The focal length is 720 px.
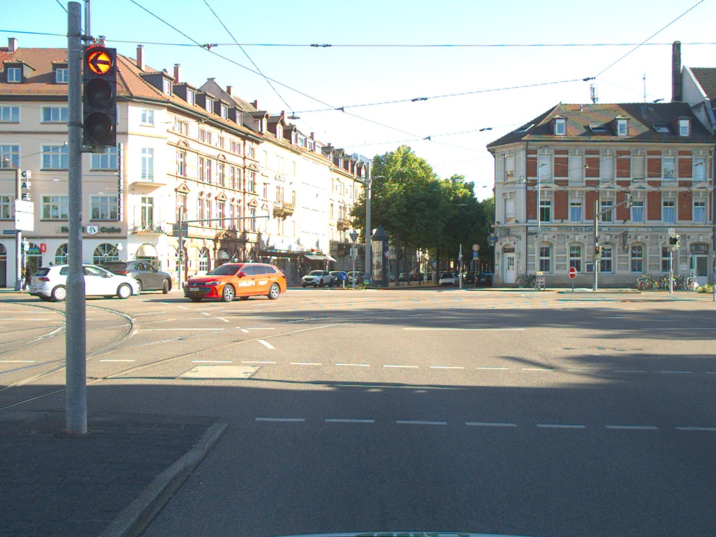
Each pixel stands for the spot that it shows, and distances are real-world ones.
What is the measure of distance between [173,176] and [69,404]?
5507 cm

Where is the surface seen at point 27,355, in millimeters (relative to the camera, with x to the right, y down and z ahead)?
(-5167, 1305, 11415)

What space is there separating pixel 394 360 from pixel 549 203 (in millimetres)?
55036

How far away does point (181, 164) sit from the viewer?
62.0m

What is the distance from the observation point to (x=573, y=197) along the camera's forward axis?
189 ft

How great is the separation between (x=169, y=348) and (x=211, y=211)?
5611 centimetres

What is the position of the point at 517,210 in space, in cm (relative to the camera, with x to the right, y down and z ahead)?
(1290, -447, 5798)

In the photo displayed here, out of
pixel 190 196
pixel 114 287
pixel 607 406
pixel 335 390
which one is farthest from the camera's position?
pixel 190 196

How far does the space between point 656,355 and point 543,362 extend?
7.83 feet

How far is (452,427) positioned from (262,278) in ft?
76.2

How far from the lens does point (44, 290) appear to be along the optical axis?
28.4m

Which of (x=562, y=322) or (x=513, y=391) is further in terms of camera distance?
(x=562, y=322)

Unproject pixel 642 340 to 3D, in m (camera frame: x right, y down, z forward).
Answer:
(5.87, 1.41, 14.80)

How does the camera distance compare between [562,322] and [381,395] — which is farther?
[562,322]

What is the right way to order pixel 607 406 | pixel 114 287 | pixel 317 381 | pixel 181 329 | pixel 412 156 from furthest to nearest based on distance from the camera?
pixel 412 156, pixel 114 287, pixel 181 329, pixel 317 381, pixel 607 406

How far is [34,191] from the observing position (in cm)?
5760

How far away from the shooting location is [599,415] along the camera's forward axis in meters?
7.48

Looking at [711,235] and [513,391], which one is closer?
[513,391]

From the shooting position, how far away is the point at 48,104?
5762 cm

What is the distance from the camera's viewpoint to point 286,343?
13.4 m

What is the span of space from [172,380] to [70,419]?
2674 millimetres

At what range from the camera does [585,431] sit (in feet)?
22.1

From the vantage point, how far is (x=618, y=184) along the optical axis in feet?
188
